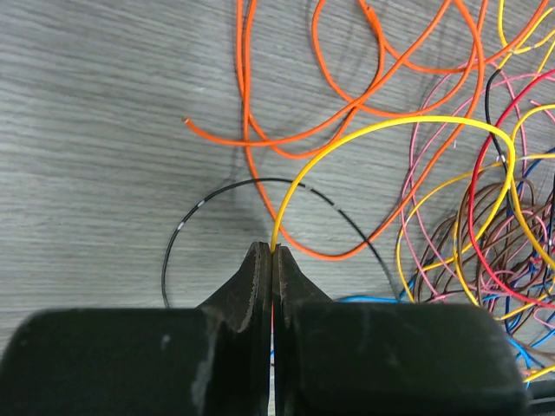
The spot at pixel [215, 48] — depth?

5.0 inches

Is the spot at pixel [232, 229] nearer the camera than the spot at pixel [235, 294] is? True or false?

false

which is nearer, the spot at pixel [526, 335] or the spot at pixel [434, 35]

the spot at pixel [434, 35]

How far does the spot at pixel [62, 303] lie from the point of view of this shot?

5.4 inches

I want to know how far the spot at pixel [362, 145] is from the camera.

6.3 inches

